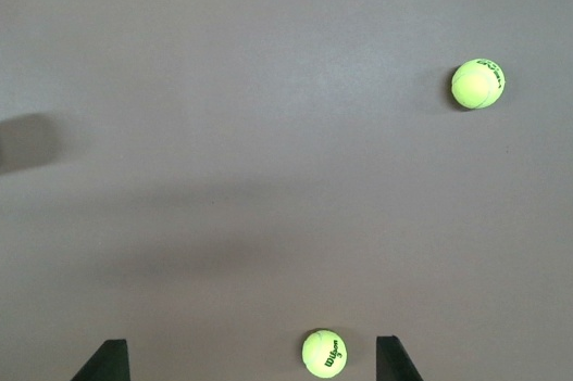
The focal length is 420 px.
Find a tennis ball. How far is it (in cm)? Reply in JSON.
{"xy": [323, 346], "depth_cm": 62.2}
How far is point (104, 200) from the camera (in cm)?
64.2
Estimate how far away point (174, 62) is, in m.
0.607
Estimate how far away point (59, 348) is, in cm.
68.4
